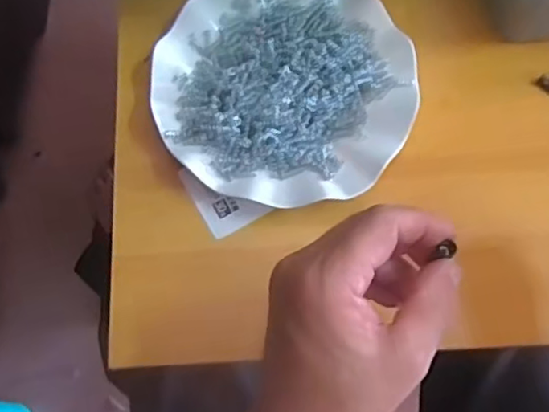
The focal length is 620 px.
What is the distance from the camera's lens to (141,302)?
0.401m

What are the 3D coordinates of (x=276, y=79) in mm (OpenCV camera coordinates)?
(2, -88, 436)

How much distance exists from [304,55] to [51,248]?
0.696 meters

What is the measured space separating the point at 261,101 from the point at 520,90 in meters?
0.194

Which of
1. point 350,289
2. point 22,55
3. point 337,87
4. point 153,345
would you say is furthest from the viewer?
point 22,55

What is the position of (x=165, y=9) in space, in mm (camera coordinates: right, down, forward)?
(-87, -156, 499)

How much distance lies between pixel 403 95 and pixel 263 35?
0.111 metres

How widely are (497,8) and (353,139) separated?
155 millimetres

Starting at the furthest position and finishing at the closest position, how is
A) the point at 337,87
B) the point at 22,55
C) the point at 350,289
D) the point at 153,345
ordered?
the point at 22,55 > the point at 337,87 > the point at 153,345 > the point at 350,289

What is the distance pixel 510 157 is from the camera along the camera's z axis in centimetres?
45.5

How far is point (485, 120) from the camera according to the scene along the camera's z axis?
1.521 feet

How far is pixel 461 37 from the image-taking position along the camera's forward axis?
489 mm

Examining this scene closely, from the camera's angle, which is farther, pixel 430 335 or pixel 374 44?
pixel 374 44

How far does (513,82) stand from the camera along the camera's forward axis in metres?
0.465

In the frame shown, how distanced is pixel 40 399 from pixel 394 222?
2.674ft

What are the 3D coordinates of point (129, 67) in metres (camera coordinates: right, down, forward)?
(-0.110, -0.104, 0.474)

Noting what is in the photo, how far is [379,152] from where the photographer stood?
42.6 centimetres

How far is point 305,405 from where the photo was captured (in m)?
0.276

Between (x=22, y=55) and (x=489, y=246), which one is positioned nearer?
(x=489, y=246)

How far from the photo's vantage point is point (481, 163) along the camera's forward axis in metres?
0.461

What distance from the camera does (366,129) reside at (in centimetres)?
43.6

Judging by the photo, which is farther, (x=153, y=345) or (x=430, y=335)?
(x=153, y=345)

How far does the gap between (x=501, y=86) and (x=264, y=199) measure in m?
0.202
